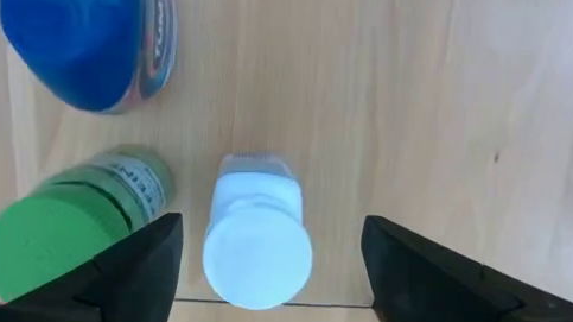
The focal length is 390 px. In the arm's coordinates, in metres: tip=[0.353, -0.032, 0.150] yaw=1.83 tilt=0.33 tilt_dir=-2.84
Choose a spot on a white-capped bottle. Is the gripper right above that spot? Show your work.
White-capped bottle: at (258, 247)
Going straight down, the gripper lands at: (269, 220)
Offset right in the picture: about -0.004 m
Offset up in the picture: about -0.009 m
Picture right, in the arm's axes = (cos(yaw), sin(yaw)) = (cos(1.83), sin(1.83)) = (-0.256, 0.967)
Picture up, in the arm's axes = (-sin(yaw), cos(yaw)) = (-0.967, -0.256)
Move = offset right * picture right + offset up * picture up = -0.004 * (-0.256, 0.967) + (-0.009) * (-0.967, -0.256) = (0.010, -0.002) m
Goal = tip + move = (0.353, -0.032) + (0.010, -0.002) = (0.363, -0.034) m
Distance to move = sqrt(0.010^2 + (-0.002)^2) = 0.010 m
Lined up (within 0.02 m)? 0.010 < 0.02, so yes
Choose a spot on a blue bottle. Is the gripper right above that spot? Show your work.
Blue bottle: at (87, 8)
Going straight down, the gripper lands at: (269, 220)
Offset right in the picture: about -0.054 m
Offset up in the picture: about 0.066 m
Picture right, in the arm's axes = (cos(yaw), sin(yaw)) = (cos(1.83), sin(1.83)) = (-0.256, 0.967)
Picture up, in the arm's axes = (-sin(yaw), cos(yaw)) = (-0.967, -0.256)
Move = offset right * picture right + offset up * picture up = -0.054 * (-0.256, 0.967) + 0.066 * (-0.967, -0.256) = (-0.050, -0.069) m
Goal = tip + move = (0.353, -0.032) + (-0.050, -0.069) = (0.303, -0.101) m
Distance to move = sqrt((-0.050)^2 + (-0.069)^2) = 0.085 m
Lined up (within 0.02 m)? 0.085 >= 0.02, so no
